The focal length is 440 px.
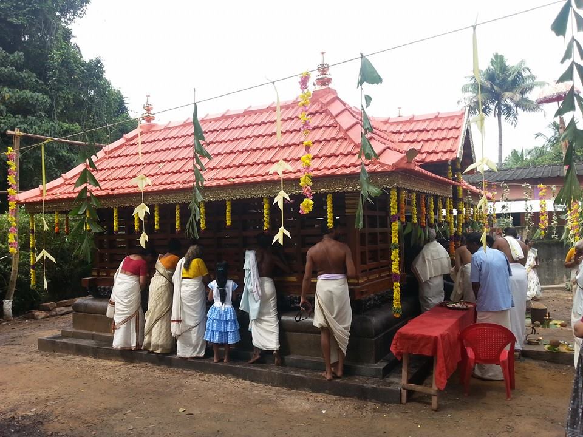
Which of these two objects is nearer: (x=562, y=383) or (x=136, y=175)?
(x=562, y=383)

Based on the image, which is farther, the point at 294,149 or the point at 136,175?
the point at 136,175

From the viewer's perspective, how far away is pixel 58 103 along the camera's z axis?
16.6 metres

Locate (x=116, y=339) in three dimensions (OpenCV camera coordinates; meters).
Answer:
(-2.76, 1.91, 6.97)

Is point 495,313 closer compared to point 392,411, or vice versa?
point 392,411

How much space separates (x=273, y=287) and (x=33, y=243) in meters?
5.01

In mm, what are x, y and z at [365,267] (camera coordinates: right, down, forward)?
(1022, 677, 6117)

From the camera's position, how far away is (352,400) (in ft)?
16.5

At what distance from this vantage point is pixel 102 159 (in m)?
8.88

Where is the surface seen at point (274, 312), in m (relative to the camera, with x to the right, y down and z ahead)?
(-0.24, 1.30, 6.06)

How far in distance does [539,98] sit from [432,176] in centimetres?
775

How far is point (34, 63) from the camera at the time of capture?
55.6 feet

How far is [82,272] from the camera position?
12523 mm

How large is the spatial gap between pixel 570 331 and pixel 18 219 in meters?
12.4

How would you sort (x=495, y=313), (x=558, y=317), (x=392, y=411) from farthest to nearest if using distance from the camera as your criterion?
(x=558, y=317), (x=495, y=313), (x=392, y=411)

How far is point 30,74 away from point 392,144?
14.5 m

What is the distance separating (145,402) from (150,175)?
3701 mm

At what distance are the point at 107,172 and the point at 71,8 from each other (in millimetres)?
14437

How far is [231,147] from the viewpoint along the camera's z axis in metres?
7.37

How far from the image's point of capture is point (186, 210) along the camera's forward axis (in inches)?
293

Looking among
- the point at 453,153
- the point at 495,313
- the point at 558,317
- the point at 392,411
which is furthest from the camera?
the point at 558,317

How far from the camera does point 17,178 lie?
32.1 ft

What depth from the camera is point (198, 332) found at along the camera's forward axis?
21.2 ft
